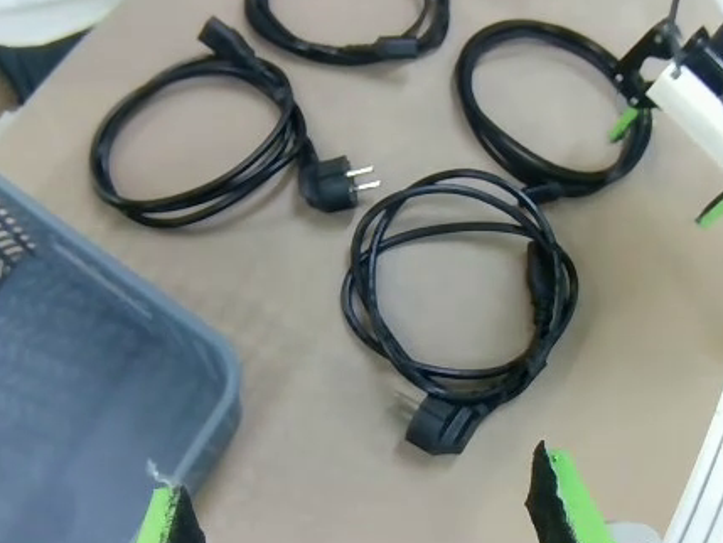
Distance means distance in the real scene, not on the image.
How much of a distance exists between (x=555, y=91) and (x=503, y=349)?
230 mm

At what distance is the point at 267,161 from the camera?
42.6 cm

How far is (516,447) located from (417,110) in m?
0.262

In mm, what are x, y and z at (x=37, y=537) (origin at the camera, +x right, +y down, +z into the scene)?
(-219, 171, 341)

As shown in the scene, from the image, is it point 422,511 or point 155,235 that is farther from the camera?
point 155,235

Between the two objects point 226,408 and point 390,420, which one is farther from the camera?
point 390,420

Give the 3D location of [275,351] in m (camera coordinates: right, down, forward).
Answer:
(-0.057, 0.052, 0.397)

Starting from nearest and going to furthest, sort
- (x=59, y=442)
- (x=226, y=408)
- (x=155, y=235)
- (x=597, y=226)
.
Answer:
(x=226, y=408) < (x=59, y=442) < (x=155, y=235) < (x=597, y=226)

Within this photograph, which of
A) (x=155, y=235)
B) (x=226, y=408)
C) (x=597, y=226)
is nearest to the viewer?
(x=226, y=408)

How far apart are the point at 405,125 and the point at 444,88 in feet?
0.164

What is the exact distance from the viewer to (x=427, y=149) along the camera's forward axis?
17.94 inches

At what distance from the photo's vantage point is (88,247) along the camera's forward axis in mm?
278

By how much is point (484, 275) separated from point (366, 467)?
0.156 metres

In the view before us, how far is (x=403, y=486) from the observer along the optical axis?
0.375 meters

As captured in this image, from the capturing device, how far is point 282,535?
14.15 inches

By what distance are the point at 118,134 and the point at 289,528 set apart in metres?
0.315

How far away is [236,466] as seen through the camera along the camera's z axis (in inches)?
14.62

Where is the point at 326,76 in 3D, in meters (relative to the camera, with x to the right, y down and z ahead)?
(-0.028, -0.155, 0.470)

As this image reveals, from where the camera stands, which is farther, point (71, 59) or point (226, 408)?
point (71, 59)

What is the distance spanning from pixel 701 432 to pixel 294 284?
32.2cm

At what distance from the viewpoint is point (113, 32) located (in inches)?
18.64

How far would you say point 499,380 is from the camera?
1.322 feet

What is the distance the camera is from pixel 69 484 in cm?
35.6
